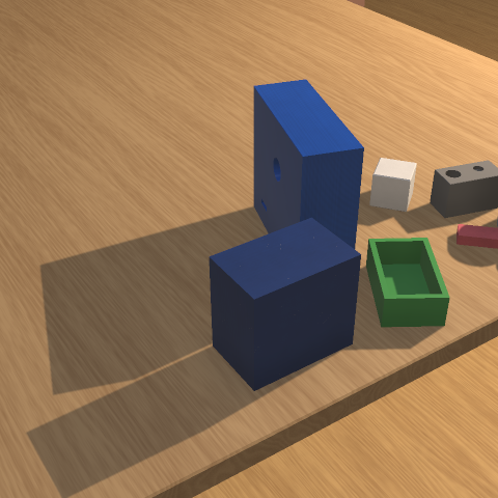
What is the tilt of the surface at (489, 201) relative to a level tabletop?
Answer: about 90 deg
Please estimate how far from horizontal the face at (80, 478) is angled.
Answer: about 0 deg
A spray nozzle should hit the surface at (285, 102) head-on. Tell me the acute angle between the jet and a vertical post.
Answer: about 0 deg
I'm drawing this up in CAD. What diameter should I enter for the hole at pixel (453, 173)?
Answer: about 1.8cm
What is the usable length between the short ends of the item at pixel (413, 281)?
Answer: about 9.1cm
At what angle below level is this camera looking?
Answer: about 35 deg
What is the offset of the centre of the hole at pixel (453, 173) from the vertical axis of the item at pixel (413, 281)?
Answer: about 18.9cm
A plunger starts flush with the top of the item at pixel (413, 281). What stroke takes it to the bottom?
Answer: about 3.1cm
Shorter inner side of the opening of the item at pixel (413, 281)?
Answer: about 5.2cm
